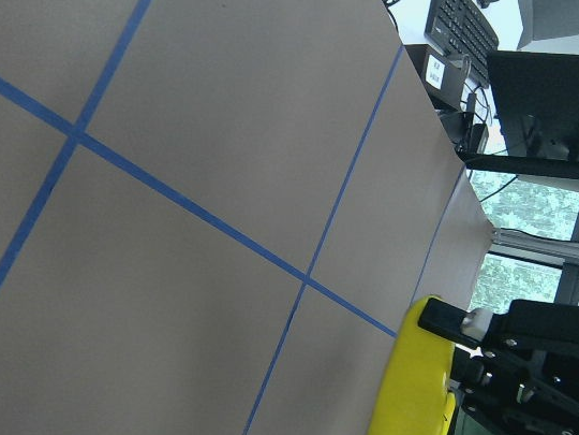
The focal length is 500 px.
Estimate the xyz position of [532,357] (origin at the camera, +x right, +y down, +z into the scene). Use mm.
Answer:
(138, 79, 288)

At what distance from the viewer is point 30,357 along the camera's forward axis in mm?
392

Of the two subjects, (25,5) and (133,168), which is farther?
(133,168)

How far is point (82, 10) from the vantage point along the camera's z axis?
0.373m

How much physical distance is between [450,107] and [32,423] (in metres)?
0.988

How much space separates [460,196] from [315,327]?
0.558m

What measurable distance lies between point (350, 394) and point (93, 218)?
2.026 feet

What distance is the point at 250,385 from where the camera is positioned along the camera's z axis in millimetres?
638

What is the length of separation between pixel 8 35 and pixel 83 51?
0.185 feet

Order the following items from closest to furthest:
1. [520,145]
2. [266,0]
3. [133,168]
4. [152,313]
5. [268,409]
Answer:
[133,168] → [152,313] → [266,0] → [268,409] → [520,145]

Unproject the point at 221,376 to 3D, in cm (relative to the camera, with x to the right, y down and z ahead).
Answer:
(-8.1, 18.9, 58.9)

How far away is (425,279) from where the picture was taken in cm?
105.5

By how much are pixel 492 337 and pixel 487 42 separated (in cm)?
122.9

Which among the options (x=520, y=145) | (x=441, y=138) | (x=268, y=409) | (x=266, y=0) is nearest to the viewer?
(x=266, y=0)

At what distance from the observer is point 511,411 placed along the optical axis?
0.311 m

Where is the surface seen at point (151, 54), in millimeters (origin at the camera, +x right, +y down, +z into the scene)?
(-120, -142, 429)

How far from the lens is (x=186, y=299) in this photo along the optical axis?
518 millimetres

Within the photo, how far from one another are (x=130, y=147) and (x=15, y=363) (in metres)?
0.197

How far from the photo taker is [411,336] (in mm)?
313

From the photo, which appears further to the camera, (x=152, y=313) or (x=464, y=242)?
(x=464, y=242)

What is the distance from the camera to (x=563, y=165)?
43.16 inches

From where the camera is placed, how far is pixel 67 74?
1.225ft

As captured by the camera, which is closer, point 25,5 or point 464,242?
point 25,5
